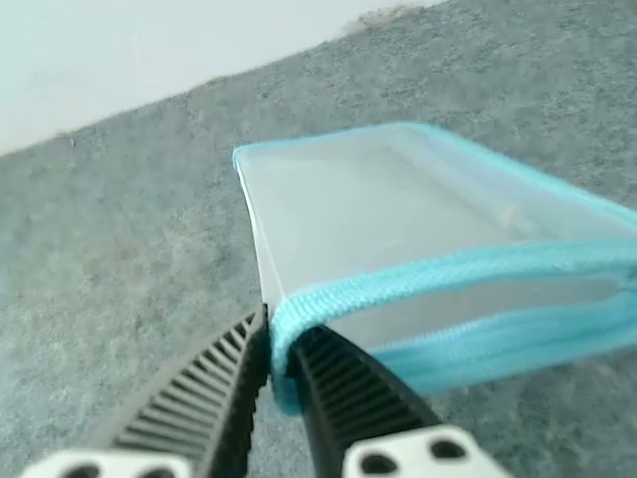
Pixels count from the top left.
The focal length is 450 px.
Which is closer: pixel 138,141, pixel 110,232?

pixel 110,232

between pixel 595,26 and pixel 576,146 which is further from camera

pixel 595,26

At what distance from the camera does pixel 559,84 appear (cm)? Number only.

26.2

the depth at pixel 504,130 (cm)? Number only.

25.3

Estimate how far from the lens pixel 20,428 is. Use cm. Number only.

23.0

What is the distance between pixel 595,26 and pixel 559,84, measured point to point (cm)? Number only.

5.8

